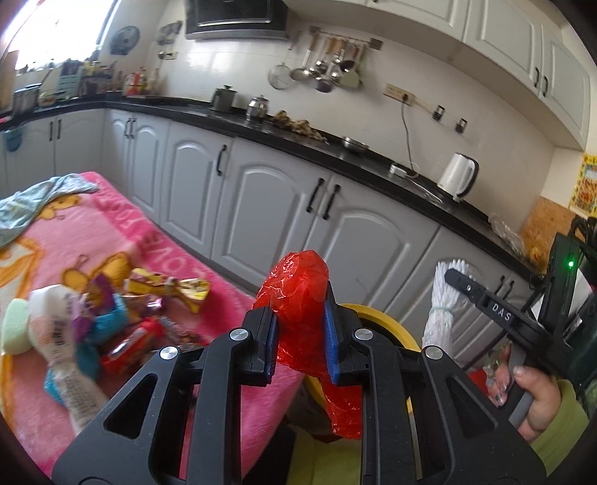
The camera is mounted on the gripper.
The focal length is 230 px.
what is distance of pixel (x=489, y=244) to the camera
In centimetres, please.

57.6

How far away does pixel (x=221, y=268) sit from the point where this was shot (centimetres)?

106.4

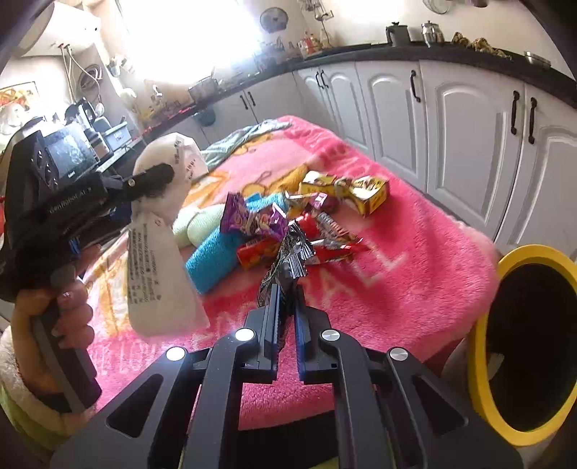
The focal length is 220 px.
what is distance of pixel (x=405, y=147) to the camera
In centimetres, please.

83.6

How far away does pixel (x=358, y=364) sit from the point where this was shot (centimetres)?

6.0

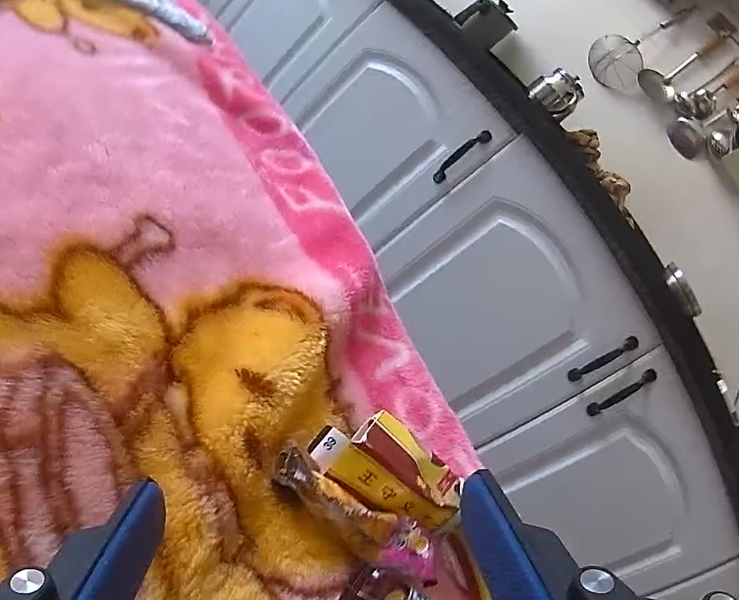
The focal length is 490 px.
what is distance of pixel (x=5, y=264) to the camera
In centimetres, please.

13.7

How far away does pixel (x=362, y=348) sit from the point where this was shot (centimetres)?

27.4

